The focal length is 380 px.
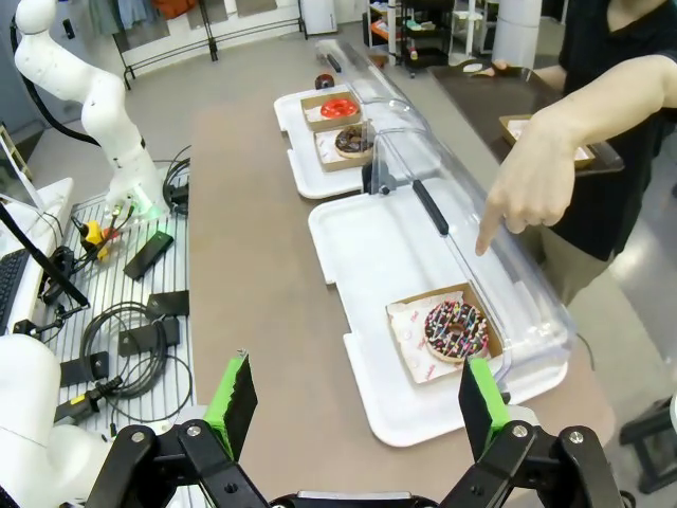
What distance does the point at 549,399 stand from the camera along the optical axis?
1.574ft

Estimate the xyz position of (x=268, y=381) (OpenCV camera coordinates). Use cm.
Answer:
(-10.6, 17.4, 54.3)

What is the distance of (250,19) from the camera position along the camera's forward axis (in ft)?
11.871

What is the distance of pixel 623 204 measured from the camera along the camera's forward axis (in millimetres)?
578

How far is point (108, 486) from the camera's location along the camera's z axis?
0.240ft

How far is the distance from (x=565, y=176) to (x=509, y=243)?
5.66 inches

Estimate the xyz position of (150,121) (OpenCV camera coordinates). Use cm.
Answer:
(-162.9, -122.5, 288.5)

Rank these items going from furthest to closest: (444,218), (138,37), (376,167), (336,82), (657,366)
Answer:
(138,37), (657,366), (336,82), (376,167), (444,218)

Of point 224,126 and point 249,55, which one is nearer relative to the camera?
point 224,126

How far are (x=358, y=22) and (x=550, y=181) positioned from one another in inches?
175.44

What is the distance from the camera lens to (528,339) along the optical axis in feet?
1.209

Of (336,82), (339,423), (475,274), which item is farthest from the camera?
(336,82)

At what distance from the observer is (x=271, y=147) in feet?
2.976

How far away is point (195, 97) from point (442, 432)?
3404 mm

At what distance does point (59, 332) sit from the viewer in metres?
0.784

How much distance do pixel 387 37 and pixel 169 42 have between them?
7.990 feet

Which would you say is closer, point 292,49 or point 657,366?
point 657,366

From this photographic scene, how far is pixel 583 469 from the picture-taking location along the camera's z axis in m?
0.074

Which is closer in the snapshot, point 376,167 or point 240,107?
point 376,167

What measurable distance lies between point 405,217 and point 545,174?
0.403 m

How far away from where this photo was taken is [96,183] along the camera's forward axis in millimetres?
2415

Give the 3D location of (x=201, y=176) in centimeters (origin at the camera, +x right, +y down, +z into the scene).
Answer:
(-33.2, -20.9, 86.8)

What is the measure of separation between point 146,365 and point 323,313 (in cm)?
41.8
